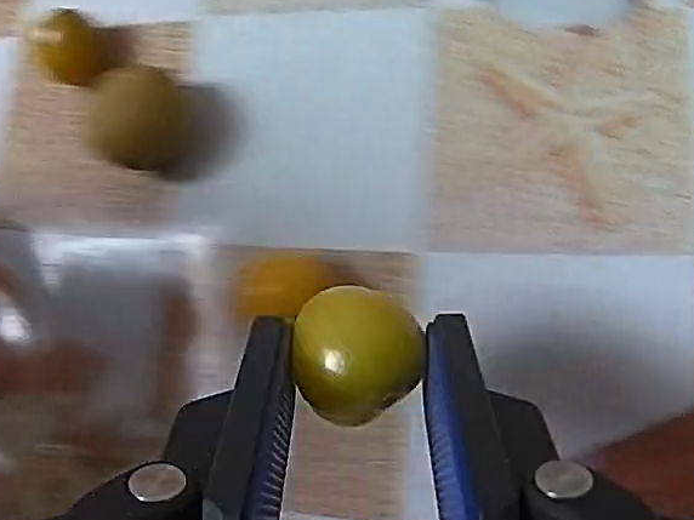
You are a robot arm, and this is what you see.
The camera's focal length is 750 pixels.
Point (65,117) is 0 millimetres above the tabletop.
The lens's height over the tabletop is 171 millimetres.
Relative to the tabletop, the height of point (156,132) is 16 millimetres.
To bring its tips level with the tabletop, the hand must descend 40 millimetres.
